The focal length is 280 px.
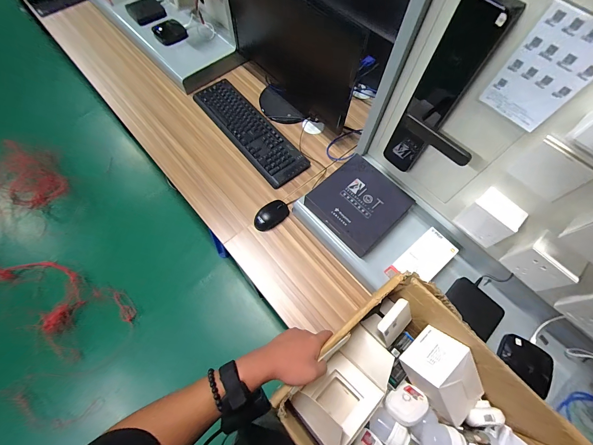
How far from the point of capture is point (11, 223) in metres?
1.55

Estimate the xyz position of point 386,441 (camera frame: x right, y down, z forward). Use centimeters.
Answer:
(16.4, 40.0, 50.5)

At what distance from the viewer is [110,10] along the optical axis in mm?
1174

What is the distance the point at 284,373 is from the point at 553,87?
22.05 inches

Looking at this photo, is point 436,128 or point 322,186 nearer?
point 436,128

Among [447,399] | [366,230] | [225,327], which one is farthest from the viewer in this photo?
[225,327]

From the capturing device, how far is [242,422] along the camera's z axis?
0.40 metres

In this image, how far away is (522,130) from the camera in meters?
0.46

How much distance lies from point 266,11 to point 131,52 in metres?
0.65

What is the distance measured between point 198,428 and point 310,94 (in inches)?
36.16

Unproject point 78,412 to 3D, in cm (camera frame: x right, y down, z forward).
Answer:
(-102.4, 89.0, 129.5)

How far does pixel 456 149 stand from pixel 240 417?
548 mm

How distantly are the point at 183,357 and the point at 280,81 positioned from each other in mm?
1447

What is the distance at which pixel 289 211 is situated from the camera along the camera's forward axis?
0.80 m

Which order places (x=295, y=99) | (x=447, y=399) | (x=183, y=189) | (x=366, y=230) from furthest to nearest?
1. (x=295, y=99)
2. (x=183, y=189)
3. (x=366, y=230)
4. (x=447, y=399)

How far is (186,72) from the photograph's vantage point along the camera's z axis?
978mm

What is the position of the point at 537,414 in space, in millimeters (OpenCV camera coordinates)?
(374, 298, 429)

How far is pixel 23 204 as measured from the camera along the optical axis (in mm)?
1525

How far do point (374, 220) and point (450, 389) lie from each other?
360mm

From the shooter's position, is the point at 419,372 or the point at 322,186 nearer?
the point at 419,372

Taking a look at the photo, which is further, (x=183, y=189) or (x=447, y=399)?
(x=183, y=189)

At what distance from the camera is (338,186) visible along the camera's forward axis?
0.71 m

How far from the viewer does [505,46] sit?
404mm
